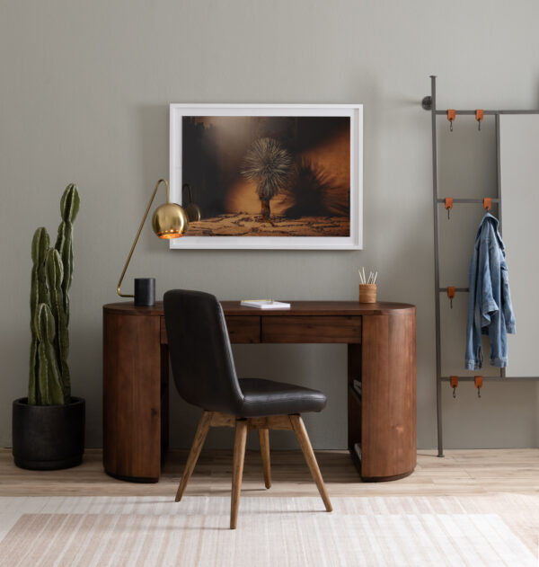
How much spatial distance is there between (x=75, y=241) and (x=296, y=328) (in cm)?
133

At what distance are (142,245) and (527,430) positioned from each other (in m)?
2.27

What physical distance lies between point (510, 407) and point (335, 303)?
112 cm

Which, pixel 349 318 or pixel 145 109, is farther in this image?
pixel 145 109

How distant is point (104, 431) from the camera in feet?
9.42

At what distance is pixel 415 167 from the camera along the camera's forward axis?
3303 mm

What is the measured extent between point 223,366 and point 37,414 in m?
1.17

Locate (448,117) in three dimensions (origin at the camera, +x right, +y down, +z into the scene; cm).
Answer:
(92, -86, 321)

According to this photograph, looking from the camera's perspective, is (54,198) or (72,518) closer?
(72,518)

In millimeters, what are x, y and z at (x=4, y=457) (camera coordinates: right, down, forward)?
(-1333, 875, 3127)

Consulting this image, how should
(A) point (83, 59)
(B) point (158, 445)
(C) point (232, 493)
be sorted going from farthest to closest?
(A) point (83, 59)
(B) point (158, 445)
(C) point (232, 493)

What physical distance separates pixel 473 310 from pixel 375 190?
31.6 inches

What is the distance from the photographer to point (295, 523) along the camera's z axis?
2330 mm

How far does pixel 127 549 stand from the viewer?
6.92 ft

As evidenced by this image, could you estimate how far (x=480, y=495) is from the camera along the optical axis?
264 cm

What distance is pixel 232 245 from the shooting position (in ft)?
10.8

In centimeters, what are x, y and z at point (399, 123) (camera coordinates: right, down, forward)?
(69, -85, 329)

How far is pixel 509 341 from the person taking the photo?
3213mm

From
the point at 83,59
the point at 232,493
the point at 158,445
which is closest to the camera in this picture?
the point at 232,493

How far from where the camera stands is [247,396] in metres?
2.30

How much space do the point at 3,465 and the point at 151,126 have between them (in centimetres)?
185

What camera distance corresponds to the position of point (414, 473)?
293cm

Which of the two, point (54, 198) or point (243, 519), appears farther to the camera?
point (54, 198)
